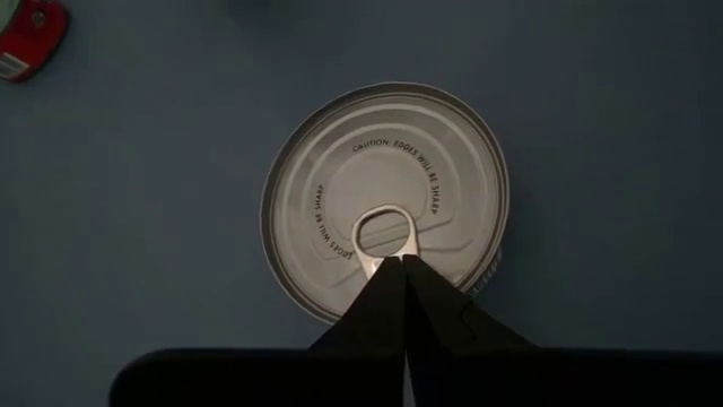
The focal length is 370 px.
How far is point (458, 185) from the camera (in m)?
0.112
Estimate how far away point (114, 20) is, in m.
0.278
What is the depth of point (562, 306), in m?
0.126
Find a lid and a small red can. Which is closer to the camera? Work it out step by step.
Lid: pixel (395, 146), depth ~ 12.0 cm
Small red can: pixel (34, 18), depth ~ 28.9 cm
Comparison: 12.0 < 28.9
Closer to the camera: lid
